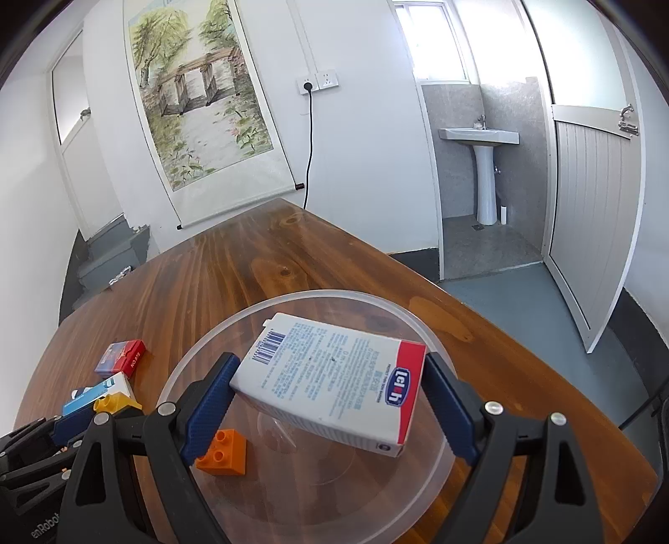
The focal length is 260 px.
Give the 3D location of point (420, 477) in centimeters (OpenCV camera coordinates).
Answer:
(5.3, 11.2, 11.3)

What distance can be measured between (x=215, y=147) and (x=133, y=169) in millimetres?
608

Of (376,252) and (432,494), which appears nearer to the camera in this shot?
(432,494)

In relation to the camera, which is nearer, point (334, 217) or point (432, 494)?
point (432, 494)

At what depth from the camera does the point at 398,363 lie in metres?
0.096

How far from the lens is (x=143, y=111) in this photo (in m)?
0.875

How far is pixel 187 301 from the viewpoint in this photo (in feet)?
1.201

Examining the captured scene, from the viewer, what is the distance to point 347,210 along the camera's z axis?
3.917 feet

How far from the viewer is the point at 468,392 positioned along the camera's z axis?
7.7 centimetres

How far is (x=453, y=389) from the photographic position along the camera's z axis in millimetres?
79

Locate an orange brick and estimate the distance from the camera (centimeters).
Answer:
(222,455), 13.3 centimeters

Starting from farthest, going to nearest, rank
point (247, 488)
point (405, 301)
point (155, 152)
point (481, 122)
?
point (481, 122) → point (155, 152) → point (405, 301) → point (247, 488)

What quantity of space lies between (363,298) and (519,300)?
1306 mm

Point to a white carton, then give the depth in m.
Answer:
(330, 384), 0.092 m

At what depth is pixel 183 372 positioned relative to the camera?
193 millimetres

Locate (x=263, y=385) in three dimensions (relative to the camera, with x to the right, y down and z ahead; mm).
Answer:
(-26, 39, 94)

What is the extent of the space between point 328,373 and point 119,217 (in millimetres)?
1974

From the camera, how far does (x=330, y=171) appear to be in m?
1.089

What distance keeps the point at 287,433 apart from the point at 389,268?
0.213 m
